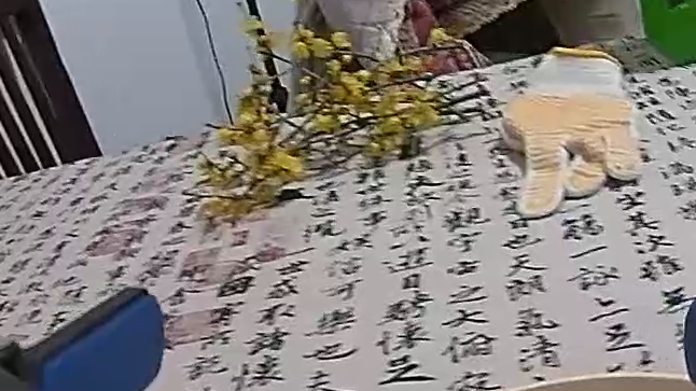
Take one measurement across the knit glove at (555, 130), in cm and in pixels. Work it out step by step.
Real span ≈ 9.1 cm
Edges: (506, 141), (633, 115)
Span in the image = sqrt((633 - 506)^2 + (141 - 115)^2) = 130 px
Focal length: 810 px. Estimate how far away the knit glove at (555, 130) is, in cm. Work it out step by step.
Depth = focal length * real span / span in the image = 810 * 9.1 / 130 = 56.7 cm
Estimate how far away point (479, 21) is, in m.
1.217
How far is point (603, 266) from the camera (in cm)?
40.2
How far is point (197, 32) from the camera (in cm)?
211.0
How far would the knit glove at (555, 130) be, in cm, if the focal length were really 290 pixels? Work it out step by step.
Depth = focal length * real span / span in the image = 290 * 9.1 / 130 = 20.3 cm
